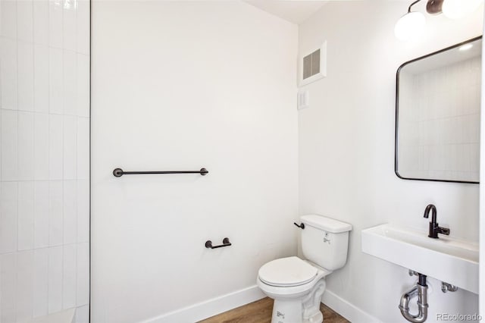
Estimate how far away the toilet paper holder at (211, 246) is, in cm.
171.5
